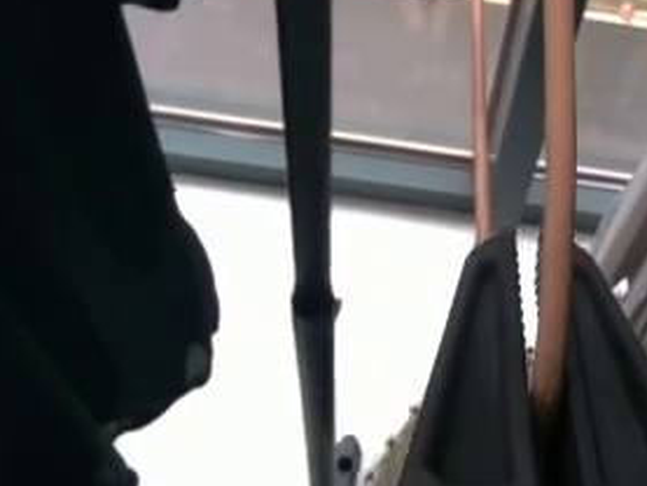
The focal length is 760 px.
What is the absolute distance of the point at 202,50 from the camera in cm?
129.6

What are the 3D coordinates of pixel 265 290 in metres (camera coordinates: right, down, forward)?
(-0.092, 0.081, 1.311)

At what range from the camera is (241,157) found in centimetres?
141.2

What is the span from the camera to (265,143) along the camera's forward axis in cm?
142.8

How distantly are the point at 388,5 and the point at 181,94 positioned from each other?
43.1 centimetres

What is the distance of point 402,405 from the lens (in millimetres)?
1150

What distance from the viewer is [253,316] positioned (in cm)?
128.0

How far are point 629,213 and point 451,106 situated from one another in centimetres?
37.9

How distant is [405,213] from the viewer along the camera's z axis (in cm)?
139.9

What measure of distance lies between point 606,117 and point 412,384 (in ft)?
1.735

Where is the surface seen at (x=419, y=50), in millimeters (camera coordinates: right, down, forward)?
(155, -305, 1205)

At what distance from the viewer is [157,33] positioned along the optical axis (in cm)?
128.7

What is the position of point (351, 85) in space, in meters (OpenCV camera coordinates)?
(0.051, -0.262, 1.285)

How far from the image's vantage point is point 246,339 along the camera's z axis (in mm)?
1250

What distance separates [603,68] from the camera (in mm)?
1102
